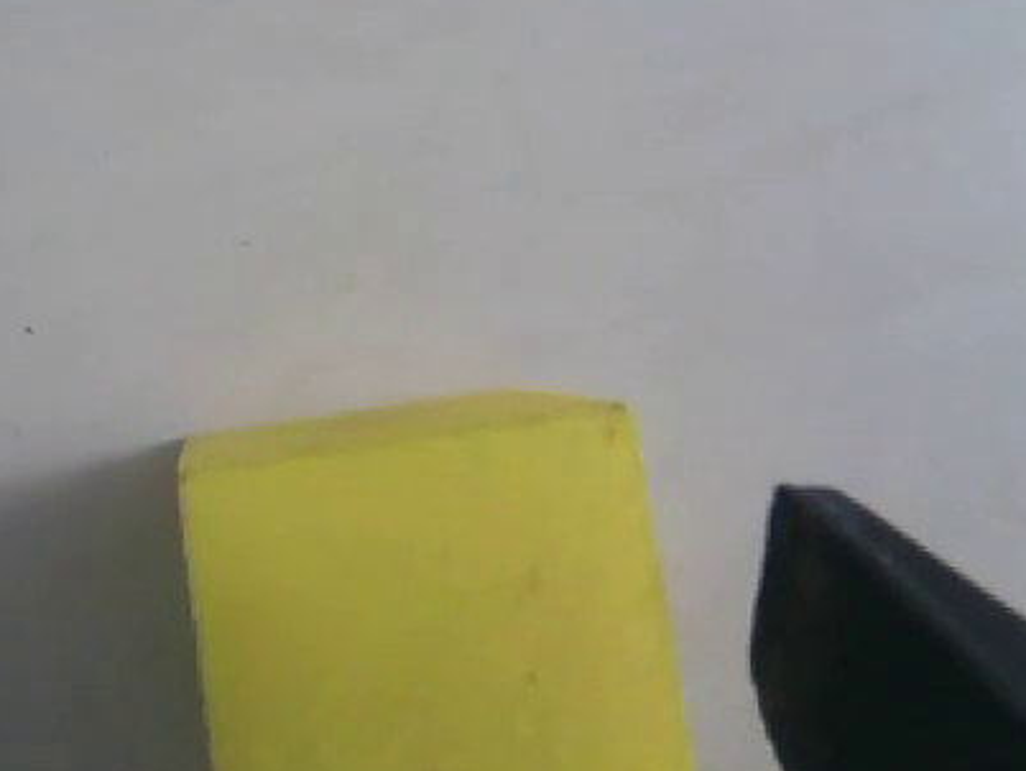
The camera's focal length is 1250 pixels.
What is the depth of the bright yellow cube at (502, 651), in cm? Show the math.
Real size: about 6.0 cm
Edges: (208, 695), (670, 626)
Size in the image = sqrt((670 - 208)^2 + (695 - 626)^2) = 467 px
Depth = focal length * real size / size in the image = 1250 * 6.0 / 467 = 16.1 cm
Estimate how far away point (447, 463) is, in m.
0.162
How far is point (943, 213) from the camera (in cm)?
23.7
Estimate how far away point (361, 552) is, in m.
0.160
